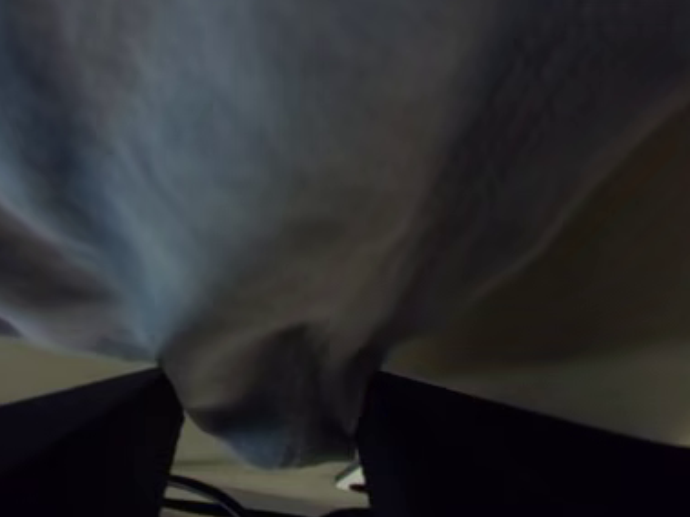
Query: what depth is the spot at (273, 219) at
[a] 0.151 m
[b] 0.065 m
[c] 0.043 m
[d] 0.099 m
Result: b
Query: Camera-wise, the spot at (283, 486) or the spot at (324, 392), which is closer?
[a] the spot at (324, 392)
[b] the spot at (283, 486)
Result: a
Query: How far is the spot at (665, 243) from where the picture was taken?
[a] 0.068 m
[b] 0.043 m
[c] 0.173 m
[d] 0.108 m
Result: a
